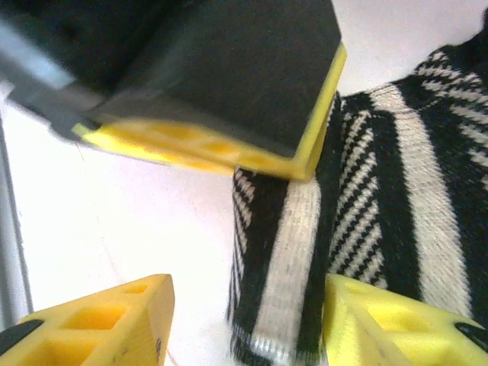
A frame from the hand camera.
Query: Measure how far the striped sock at (367,222) is from the gripper's fingertips. [centimeters] Leave out the unit.
Result: 4.6
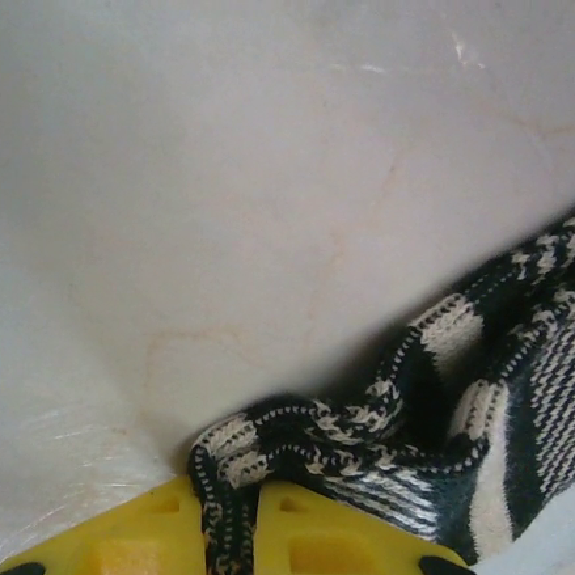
Query: Measure how far the striped sock at (508,393) is from the gripper's fingertips. [centimeters] Leave out the unit.
Result: 5.4
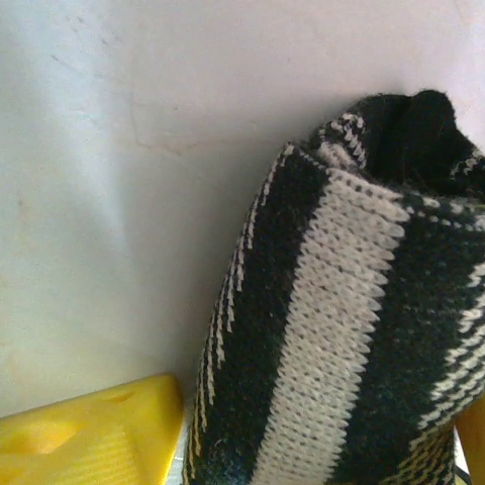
Query: Measure how far the striped sock at (364,304) is from the gripper's fingertips. [centimeters] Leave out the unit.
Result: 4.6
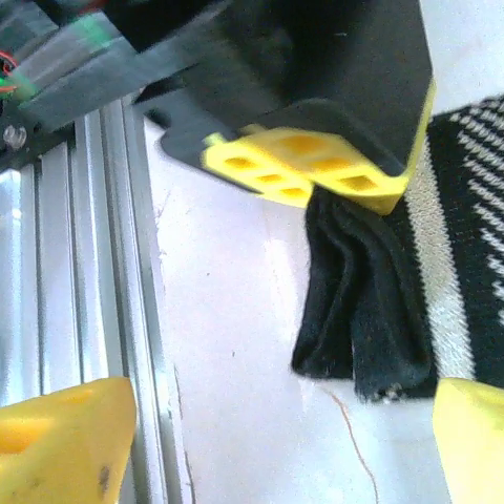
Query: Measure how far the rail at (103,273) is from the gripper's fingertips. [centimeters] Leave out the unit.
Result: 13.7
